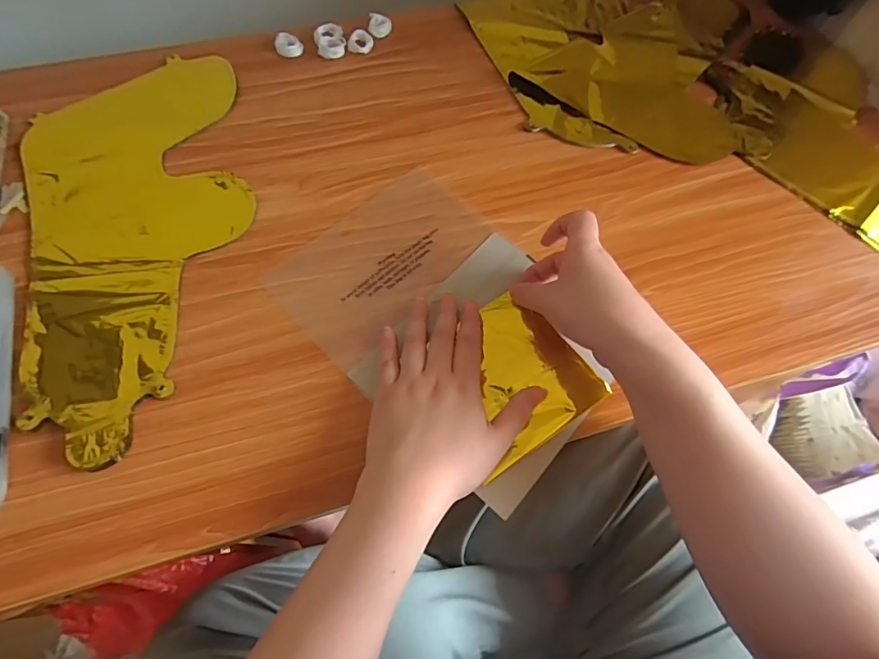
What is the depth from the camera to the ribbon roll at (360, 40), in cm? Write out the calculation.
Edges: (347, 42), (374, 42)
Actual size across the line of sight ≈ 3.2 cm
Size in the image = 374 - 347 = 27 px
Focal length ≈ 470 px
Distance from the camera = focal length × actual size / size in the image = 470 × 3.2 / 27 = 55.7 cm
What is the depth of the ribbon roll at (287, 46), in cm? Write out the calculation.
Edges: (274, 45), (303, 45)
Actual size across the line of sight ≈ 3.5 cm
Size in the image = 303 - 274 = 29 px
Distance from the camera = focal length × actual size / size in the image = 470 × 3.5 / 29 = 56.7 cm
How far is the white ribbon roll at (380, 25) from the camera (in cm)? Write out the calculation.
Edges: (379, 13), (379, 39)
Actual size across the line of sight ≈ 3.1 cm
Size in the image = 39 - 13 = 26 px
Distance from the camera = focal length × actual size / size in the image = 470 × 3.1 / 26 = 56.0 cm
